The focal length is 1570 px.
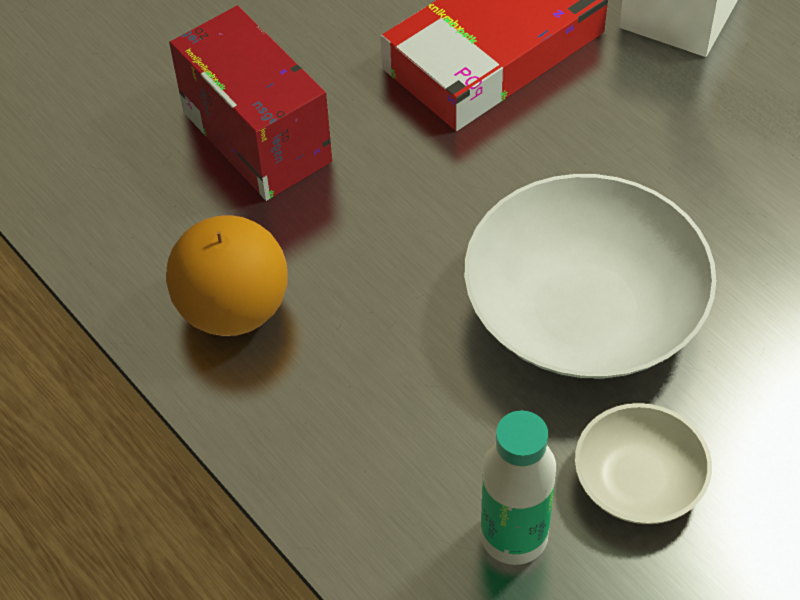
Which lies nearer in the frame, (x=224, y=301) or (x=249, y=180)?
(x=224, y=301)

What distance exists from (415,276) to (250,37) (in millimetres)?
219

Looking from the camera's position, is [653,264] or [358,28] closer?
[653,264]

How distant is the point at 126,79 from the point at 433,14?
251mm

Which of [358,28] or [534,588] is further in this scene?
[358,28]

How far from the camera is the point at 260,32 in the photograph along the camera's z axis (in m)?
1.176

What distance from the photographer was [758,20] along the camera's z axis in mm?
1280

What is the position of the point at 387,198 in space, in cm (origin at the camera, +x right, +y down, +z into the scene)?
(-0.9, -7.6, 118.2)

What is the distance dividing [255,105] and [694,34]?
36.1 centimetres

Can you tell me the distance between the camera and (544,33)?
1.223m

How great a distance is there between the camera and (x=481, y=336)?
1.108m

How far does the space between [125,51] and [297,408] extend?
37.3 centimetres

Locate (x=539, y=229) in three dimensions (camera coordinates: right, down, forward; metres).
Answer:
(0.101, -0.051, 1.139)

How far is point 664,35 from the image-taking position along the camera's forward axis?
4.130 feet

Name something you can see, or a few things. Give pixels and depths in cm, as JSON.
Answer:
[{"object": "bowl", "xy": [643, 463], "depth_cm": 104.2}]

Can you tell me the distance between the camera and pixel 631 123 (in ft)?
4.000

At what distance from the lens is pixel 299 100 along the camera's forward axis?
113.5 centimetres

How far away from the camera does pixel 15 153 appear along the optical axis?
1217 millimetres
